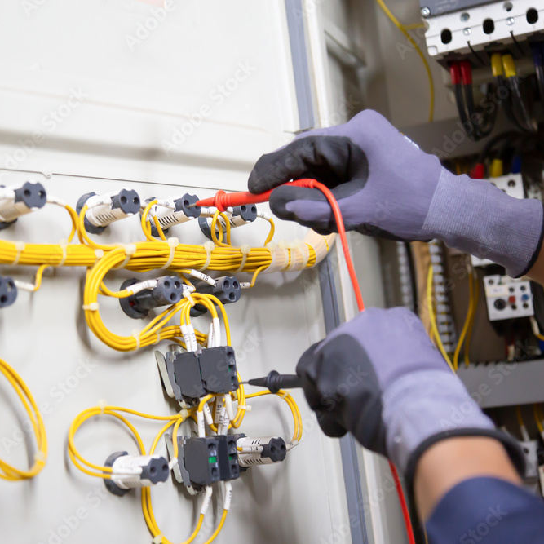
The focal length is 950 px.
Do you think the yellow electrical wire at (433, 316) or the gray work glove at (398, 194) is closer to the camera?
a. the yellow electrical wire b. the gray work glove
=> b. the gray work glove
Let me check the distance from the yellow electrical wire at (433, 316) to the gray work glove at (398, 194).
a. 173 mm b. 346 mm c. 245 mm d. 122 mm
=> b. 346 mm
